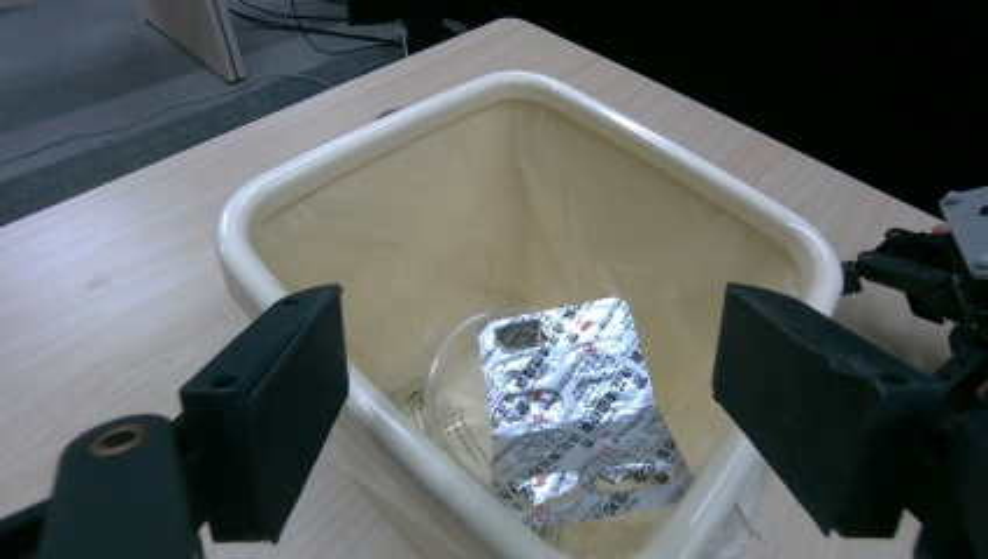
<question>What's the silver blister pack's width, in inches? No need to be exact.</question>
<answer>The real width of the silver blister pack is roughly 2 in.</answer>
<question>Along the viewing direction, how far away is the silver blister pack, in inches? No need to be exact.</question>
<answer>In this image, the depth of the silver blister pack is roughly 7 in.</answer>
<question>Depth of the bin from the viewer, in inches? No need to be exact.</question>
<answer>Measured from the camera, the bin is 7 in away.</answer>
